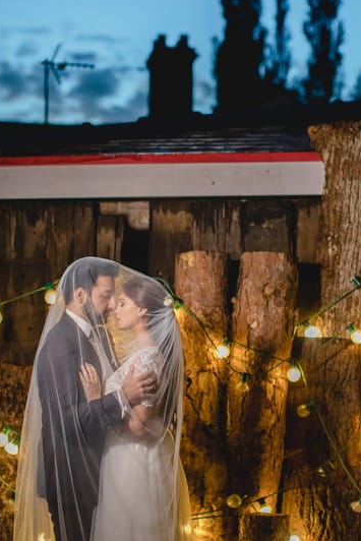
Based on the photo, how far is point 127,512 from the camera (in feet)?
13.8

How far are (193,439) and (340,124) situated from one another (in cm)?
201

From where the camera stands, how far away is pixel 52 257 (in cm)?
597

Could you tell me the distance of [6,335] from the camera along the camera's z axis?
597cm

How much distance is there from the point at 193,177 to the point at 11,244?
123 centimetres

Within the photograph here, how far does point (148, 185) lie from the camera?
5898 millimetres

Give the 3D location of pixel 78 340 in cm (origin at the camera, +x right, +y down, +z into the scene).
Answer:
(-45, 31, 424)

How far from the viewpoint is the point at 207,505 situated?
16.6 feet

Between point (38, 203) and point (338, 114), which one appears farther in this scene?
point (338, 114)

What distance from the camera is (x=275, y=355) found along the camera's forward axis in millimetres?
5203

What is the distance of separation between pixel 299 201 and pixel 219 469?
5.54ft

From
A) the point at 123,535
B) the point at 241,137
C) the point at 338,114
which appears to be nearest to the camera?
the point at 123,535

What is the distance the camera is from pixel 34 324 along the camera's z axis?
5932 mm

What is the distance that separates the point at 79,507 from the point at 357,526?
5.62ft

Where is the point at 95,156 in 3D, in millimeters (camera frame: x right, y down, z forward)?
(-538, -722, 6011)

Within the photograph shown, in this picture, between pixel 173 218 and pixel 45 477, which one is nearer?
pixel 45 477

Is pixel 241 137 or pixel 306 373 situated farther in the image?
pixel 241 137

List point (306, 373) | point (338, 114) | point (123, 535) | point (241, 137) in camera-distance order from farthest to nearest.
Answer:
point (338, 114) → point (241, 137) → point (306, 373) → point (123, 535)

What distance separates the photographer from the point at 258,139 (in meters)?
6.63

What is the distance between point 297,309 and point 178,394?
3.87 feet

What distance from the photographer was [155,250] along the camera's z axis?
590cm

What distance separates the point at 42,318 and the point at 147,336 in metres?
1.69

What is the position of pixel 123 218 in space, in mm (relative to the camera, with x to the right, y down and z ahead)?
(-353, -326, 5924)
